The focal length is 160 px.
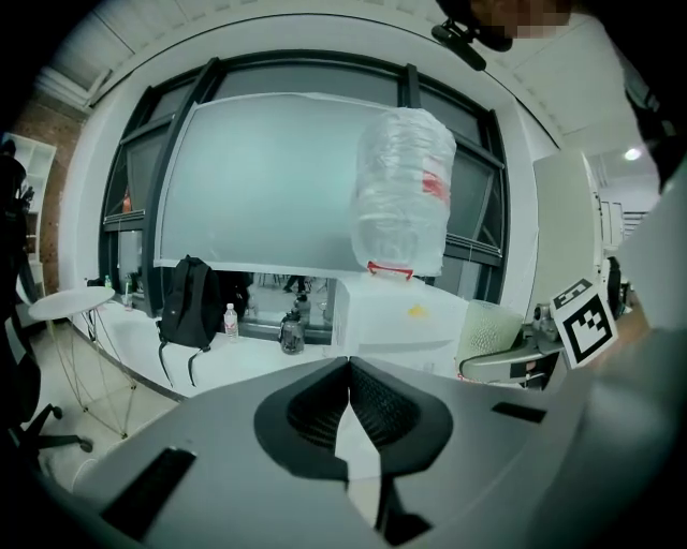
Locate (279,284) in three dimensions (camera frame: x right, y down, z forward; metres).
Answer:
(-0.422, 0.060, 1.002)

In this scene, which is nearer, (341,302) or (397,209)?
(397,209)

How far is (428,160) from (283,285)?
3.197 feet

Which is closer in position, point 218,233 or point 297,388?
point 297,388

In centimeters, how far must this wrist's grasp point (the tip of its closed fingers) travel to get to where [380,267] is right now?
27.8

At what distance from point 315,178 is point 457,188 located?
1065 mm

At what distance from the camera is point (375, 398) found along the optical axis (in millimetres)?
78

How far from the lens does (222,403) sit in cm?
4.8

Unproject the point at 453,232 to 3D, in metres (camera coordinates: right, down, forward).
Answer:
(0.840, -0.336, 1.099)

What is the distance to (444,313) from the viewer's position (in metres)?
0.321

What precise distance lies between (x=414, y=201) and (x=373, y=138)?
8.08 inches

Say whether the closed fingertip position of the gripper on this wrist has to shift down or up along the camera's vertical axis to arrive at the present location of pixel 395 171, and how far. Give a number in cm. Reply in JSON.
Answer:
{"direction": "up", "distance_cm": 28.0}

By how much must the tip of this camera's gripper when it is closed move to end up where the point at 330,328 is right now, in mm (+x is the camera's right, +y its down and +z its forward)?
(-106, 297, 921)

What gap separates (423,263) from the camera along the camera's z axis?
1.091 ft

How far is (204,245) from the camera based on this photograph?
2.687ft

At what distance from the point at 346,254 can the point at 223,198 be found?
2.728ft

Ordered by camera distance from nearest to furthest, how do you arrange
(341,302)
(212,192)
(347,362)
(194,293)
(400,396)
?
(400,396) < (347,362) < (341,302) < (194,293) < (212,192)

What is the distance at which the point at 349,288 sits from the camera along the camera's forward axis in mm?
336

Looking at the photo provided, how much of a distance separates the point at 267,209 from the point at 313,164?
0.379 meters

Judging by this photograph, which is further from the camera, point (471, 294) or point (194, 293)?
point (471, 294)

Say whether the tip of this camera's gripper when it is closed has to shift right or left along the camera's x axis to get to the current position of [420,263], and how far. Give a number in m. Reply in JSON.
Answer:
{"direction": "right", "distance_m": 0.155}

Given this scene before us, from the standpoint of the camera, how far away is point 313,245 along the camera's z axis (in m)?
0.906

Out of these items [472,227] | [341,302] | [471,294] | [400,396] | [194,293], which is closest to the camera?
[400,396]

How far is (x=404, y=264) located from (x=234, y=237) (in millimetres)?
952

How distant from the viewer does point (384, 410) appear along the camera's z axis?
0.230 ft

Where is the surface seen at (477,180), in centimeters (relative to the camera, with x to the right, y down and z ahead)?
(111.0, -80.0, 102.3)

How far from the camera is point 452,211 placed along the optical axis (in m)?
1.054
